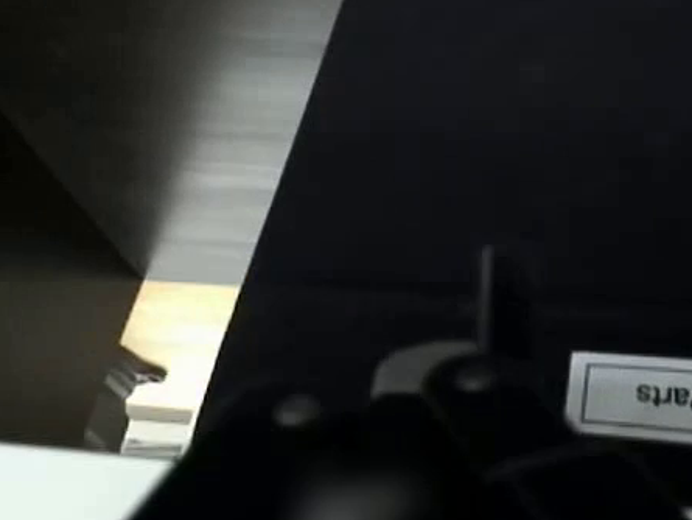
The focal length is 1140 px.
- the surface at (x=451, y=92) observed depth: 40.8 cm
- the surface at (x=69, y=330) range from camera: 96.3 cm
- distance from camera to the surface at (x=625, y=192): 36.5 cm
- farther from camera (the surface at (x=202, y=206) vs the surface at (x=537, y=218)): the surface at (x=202, y=206)
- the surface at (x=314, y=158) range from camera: 40.7 cm
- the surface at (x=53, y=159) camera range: 90.8 cm
